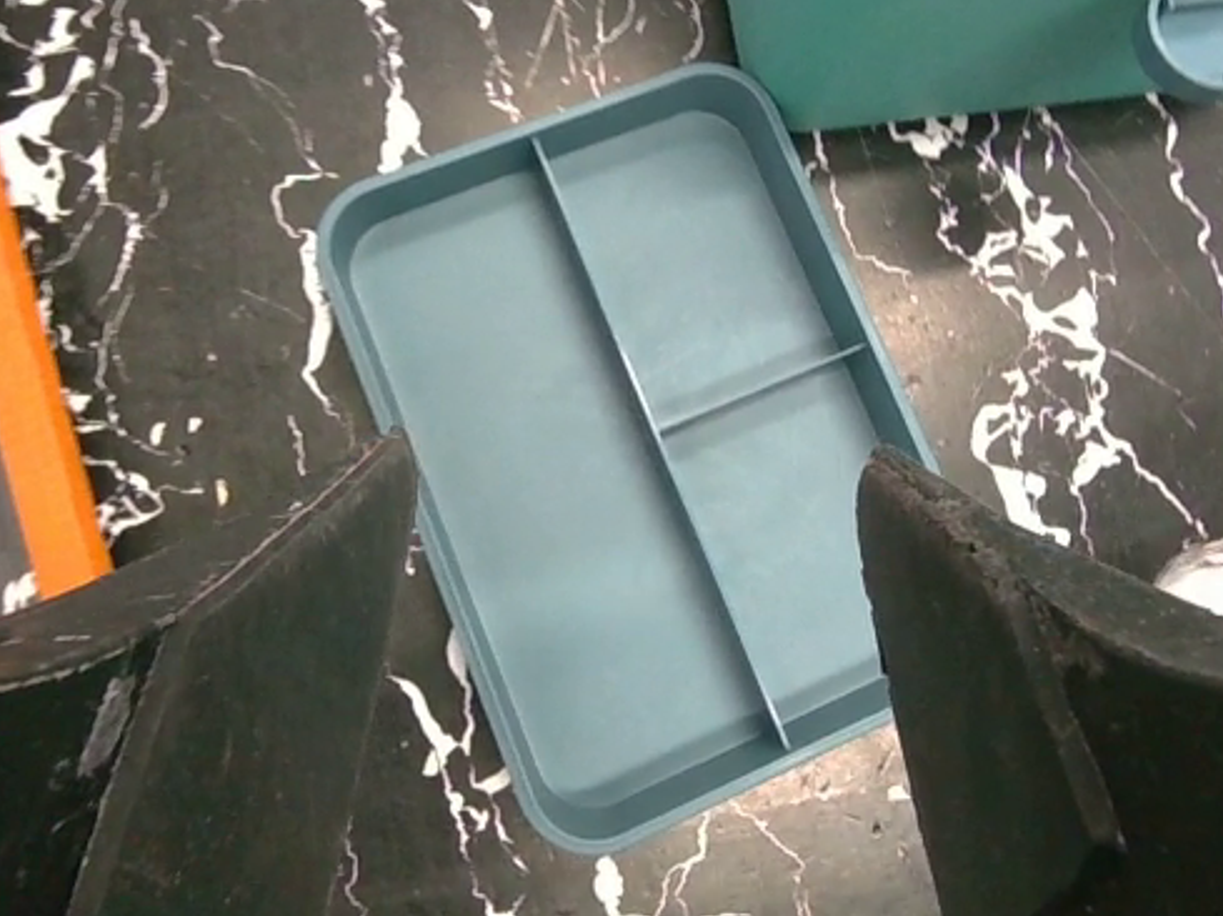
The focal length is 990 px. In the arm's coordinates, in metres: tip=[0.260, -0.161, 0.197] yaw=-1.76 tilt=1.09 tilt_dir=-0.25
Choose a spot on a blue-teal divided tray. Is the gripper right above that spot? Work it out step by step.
Blue-teal divided tray: at (601, 311)
Spot straight below the gripper: (577, 514)
Gap right in the image ~ 0.005 m
Gap up in the image ~ 0.064 m
Image right, in the arm's axes = (cos(yaw), sin(yaw)) = (cos(-1.76), sin(-1.76)) = (-0.188, -0.982)
Image up, in the arm's axes = (-sin(yaw), cos(yaw)) = (0.982, -0.188)
Move = gap right * image right + gap up * image up = 0.005 * (-0.188, -0.982) + 0.064 * (0.982, -0.188) = (0.062, -0.017) m
Goal = tip + move = (0.260, -0.161) + (0.062, -0.017) = (0.322, -0.178) m
Distance to move = sqrt(0.062**2 + (-0.017)**2) = 0.064 m
Lined up (within 0.02 m)? 0.064 >= 0.02, so no
